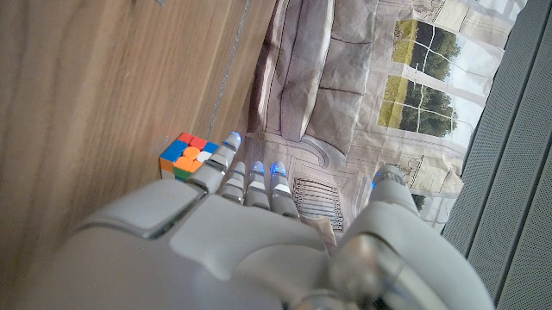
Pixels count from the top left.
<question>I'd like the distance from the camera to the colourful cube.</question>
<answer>Its depth is about 9.6 inches.</answer>
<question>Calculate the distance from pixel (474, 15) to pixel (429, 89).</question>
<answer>I get 13.6 inches.</answer>
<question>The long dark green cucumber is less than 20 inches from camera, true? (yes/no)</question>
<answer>I can't answer that: there isn't a long dark green cucumber in the photo.</answer>
